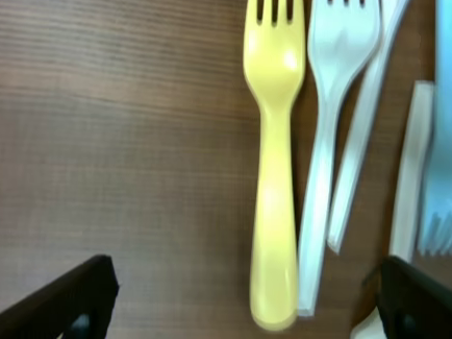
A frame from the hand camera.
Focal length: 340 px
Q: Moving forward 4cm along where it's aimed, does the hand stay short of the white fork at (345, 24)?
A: yes
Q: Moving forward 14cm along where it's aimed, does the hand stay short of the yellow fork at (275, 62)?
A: no
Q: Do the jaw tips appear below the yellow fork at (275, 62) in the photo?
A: Yes.
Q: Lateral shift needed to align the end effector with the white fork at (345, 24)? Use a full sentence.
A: Laterally, the white fork at (345, 24) lies away from the gripper tips by 38mm right.
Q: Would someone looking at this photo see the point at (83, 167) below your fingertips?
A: No.
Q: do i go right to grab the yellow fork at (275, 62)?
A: yes
